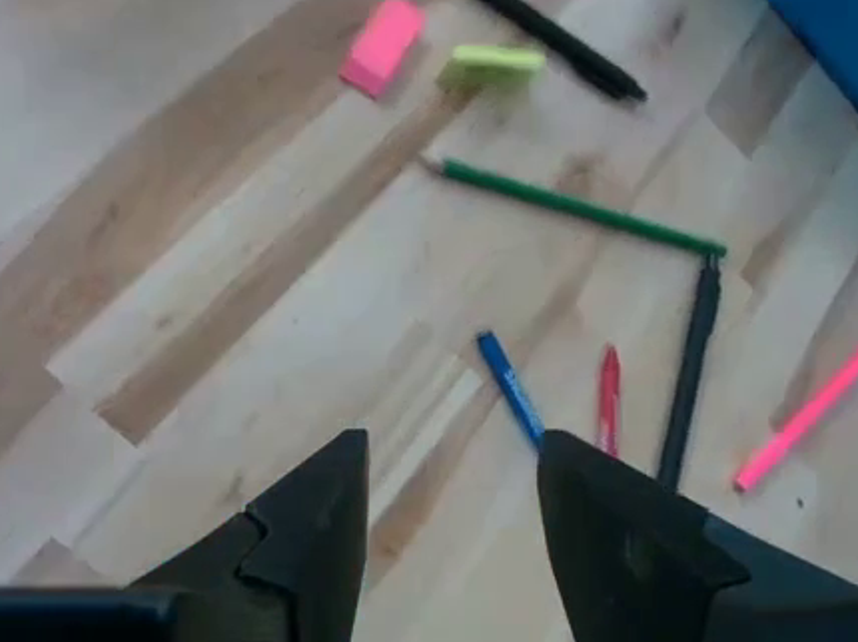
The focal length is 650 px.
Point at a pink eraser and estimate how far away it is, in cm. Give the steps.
Pixel: (390, 34)
Endpoints: (361, 31), (404, 57)
Size in the image = sqrt((404 - 361)**2 + (57 - 31)**2) = 50 px
Actual size ~ 2.3 cm
Distance = focal length * actual size / size in the image = 650 * 2.3 / 50 = 29.9 cm
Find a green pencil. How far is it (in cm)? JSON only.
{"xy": [451, 168], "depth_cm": 29.8}
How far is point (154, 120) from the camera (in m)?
0.263
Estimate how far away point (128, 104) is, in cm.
26.1
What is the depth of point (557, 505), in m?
0.095
